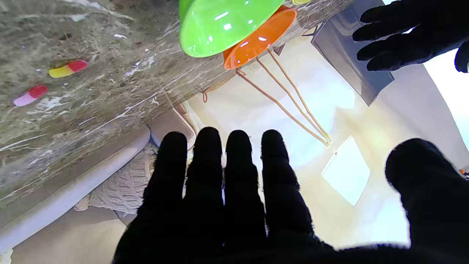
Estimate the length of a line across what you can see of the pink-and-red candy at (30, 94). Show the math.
Real size ≈ 3.5 cm
Opposite edges: (15, 105), (45, 86)
Size in pixels = √((45 - 15)² + (105 - 86)²) = 36 px
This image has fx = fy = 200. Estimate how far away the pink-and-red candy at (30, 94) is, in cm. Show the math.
Depth = focal length · real size / size in pixels = 200 · 3.5 / 36 = 19.4 cm
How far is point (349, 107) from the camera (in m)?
0.77
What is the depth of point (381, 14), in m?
0.25
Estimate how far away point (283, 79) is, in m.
0.73
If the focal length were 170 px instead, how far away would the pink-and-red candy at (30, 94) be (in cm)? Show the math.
Depth = focal length · real size / size in pixels = 170 · 3.5 / 36 = 16.5 cm
